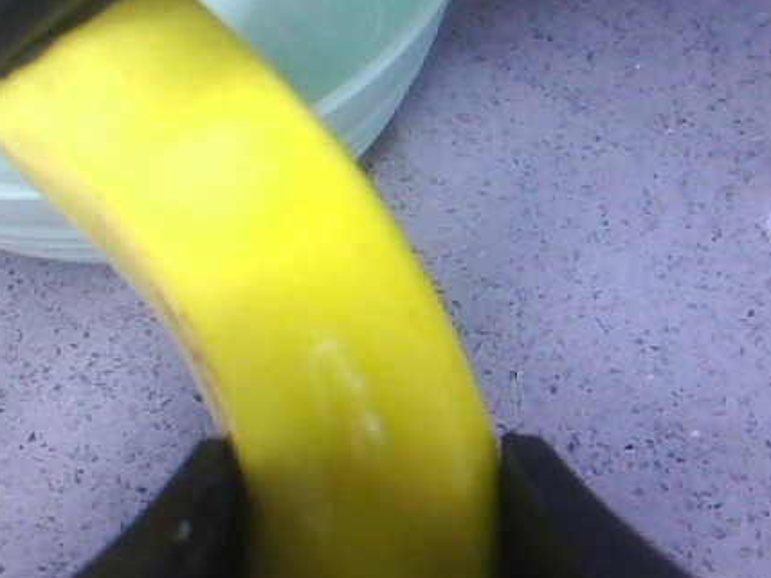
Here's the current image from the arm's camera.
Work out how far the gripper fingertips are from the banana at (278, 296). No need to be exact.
Approx. 0.04 metres
